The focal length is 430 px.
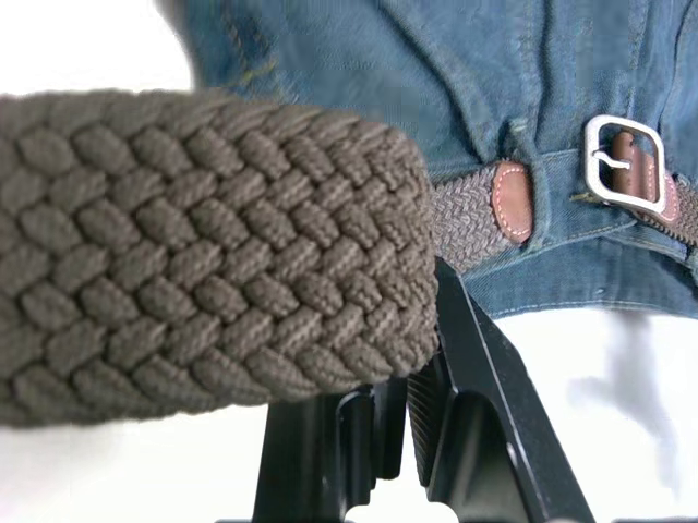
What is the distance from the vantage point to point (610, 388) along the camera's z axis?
0.730 ft

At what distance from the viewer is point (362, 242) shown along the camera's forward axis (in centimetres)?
5.9

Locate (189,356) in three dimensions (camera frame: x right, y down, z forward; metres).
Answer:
(-0.020, 0.012, 0.053)

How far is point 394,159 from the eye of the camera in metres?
0.06

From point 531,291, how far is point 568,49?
99 mm

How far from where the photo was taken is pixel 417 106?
138 millimetres

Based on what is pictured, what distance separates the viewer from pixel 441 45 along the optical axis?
0.14 meters

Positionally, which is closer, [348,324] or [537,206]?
[348,324]

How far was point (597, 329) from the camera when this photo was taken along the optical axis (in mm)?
212

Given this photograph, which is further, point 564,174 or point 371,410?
point 564,174

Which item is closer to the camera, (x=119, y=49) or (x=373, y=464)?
(x=373, y=464)

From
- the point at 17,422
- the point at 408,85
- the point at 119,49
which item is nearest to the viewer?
the point at 17,422

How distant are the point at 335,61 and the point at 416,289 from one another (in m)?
0.09

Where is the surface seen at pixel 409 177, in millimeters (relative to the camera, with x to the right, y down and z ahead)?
(9, -12, 63)

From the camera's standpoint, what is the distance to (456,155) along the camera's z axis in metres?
0.15

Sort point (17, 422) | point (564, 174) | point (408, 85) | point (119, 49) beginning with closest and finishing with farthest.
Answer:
point (17, 422) → point (119, 49) → point (408, 85) → point (564, 174)

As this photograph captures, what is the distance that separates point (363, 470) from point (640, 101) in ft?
0.70

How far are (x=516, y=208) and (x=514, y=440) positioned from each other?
11.1 centimetres

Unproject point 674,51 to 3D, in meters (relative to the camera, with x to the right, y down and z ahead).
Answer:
(0.158, -0.099, 0.205)

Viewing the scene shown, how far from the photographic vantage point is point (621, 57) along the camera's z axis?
187mm

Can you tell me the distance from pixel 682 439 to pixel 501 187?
0.24 meters

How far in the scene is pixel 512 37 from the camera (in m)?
0.15

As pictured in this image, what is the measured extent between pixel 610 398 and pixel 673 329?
0.07m
